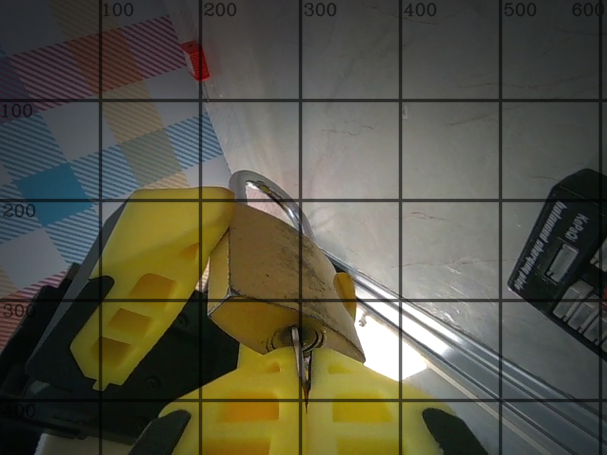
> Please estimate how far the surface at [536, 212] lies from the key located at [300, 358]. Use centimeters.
15.1 cm
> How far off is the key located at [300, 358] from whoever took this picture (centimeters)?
8.2 cm
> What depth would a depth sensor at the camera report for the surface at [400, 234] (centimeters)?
28.8 cm
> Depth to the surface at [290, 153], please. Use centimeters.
40.9 cm
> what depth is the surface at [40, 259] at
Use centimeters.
65.9 cm
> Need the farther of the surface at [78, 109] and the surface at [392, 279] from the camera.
the surface at [78, 109]
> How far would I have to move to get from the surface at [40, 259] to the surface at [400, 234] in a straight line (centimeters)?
65.7 cm
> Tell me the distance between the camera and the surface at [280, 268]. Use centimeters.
9.7 cm
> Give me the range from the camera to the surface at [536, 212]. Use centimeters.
17.6 cm
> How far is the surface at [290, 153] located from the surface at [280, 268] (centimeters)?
32.5 cm
